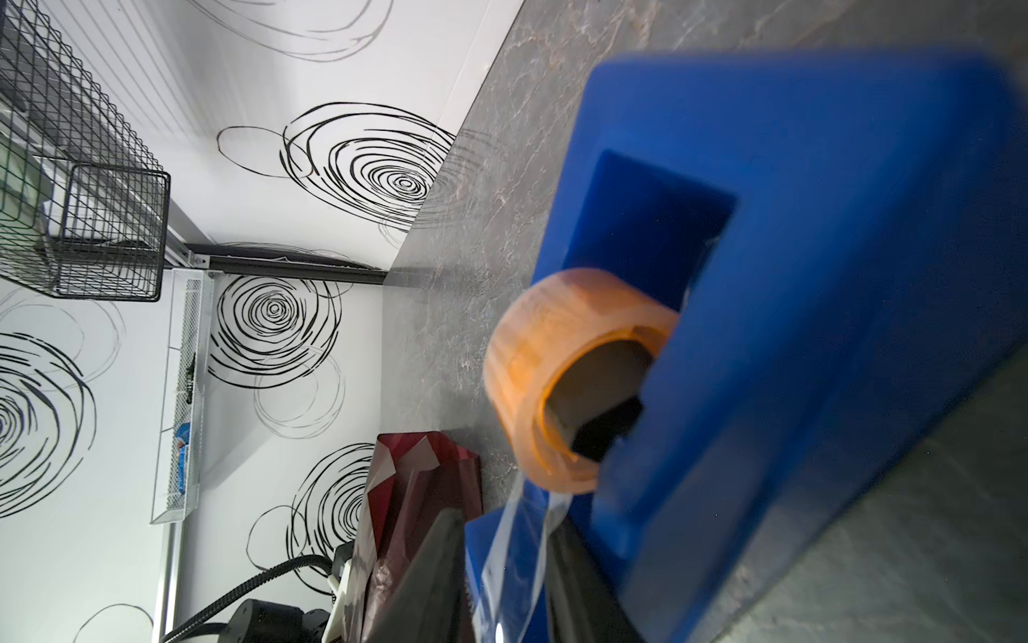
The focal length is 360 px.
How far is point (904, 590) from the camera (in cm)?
7.6
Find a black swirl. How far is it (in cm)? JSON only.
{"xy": [276, 318], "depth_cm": 86.1}
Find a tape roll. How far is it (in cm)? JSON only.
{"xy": [580, 311], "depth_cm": 6.7}
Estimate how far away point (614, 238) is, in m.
0.078
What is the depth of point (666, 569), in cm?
6.8
